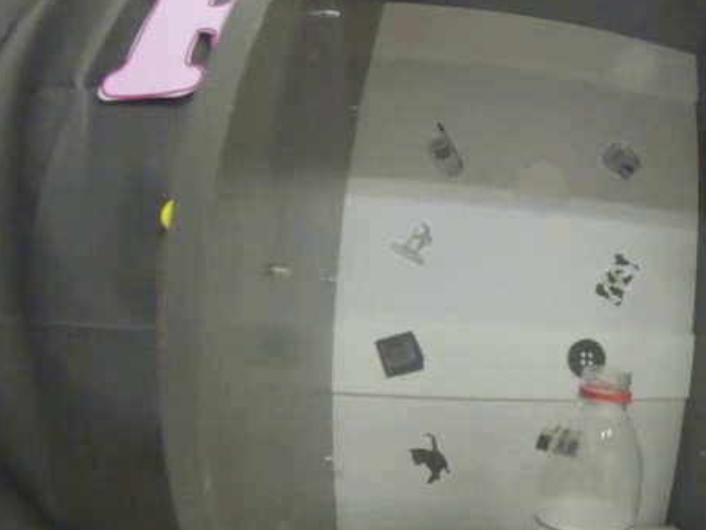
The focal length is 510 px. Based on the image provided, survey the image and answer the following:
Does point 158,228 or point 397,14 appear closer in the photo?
point 397,14

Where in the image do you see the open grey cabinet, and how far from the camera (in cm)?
(253, 338), 22.3 cm

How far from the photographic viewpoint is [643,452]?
1.380 feet

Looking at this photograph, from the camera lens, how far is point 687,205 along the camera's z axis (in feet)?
1.464

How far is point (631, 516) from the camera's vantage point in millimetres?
221

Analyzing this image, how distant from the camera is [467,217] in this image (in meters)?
0.467

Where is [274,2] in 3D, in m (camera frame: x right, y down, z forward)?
(-0.041, -0.118, 0.176)

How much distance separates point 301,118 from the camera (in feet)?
0.875

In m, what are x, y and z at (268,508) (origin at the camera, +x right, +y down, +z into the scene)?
(-0.051, 0.133, 0.224)

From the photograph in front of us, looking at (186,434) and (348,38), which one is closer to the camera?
(186,434)

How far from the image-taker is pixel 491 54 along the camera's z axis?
48.5cm

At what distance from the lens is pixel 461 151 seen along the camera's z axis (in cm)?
47.6

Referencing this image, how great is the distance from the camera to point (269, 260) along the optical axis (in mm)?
243

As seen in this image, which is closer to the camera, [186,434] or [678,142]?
[186,434]

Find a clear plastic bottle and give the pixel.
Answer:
(580, 511)

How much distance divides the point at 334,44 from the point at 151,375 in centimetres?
50.7

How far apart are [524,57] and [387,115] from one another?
0.549 ft

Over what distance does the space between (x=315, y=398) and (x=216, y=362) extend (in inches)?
8.43

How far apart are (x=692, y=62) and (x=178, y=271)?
0.608 metres
